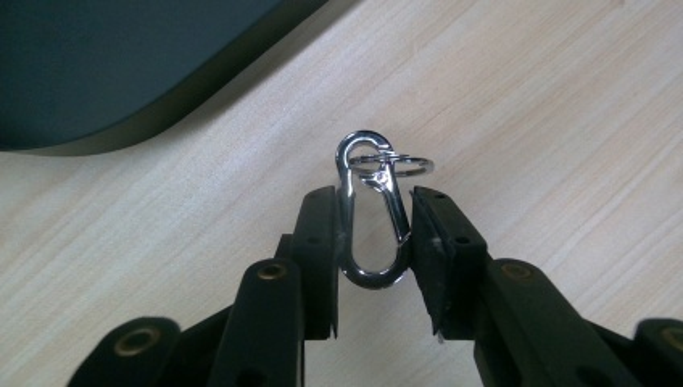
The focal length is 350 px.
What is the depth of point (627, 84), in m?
0.153
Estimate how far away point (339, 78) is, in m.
0.141
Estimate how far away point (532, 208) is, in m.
0.152
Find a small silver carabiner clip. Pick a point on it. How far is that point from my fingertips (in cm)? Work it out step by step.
Where the fingertips would meet: at (371, 216), depth ≈ 11.4 cm
Small silver carabiner clip: at (377, 178), depth ≈ 11.4 cm
Forward = object depth - fingertip depth = 11.4 - 11.4 = 0.0 cm
Right of the fingertips ≈ 0.2 cm
Down from the fingertips ≈ -1.3 cm
Distance = √(forward² + right² + down²) = √(0.0² + 0.2² + (-1.3)²) = 1.3 cm
